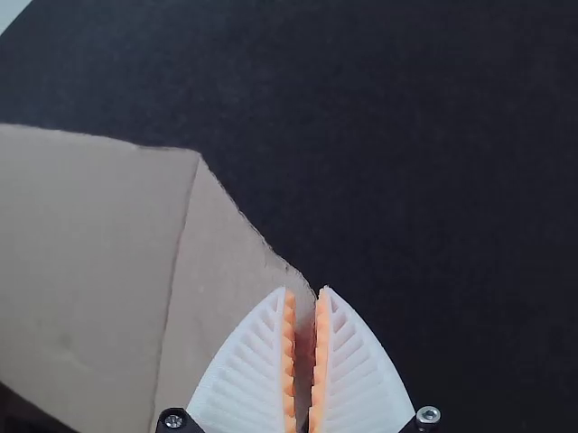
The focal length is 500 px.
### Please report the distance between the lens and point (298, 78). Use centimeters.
39.4

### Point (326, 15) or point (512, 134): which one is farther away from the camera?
point (326, 15)

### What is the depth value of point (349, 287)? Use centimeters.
29.7

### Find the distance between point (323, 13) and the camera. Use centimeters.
43.8

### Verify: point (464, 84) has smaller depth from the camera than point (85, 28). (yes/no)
Yes.

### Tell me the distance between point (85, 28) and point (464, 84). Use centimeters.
42.7

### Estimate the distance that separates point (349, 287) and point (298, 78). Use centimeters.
18.8

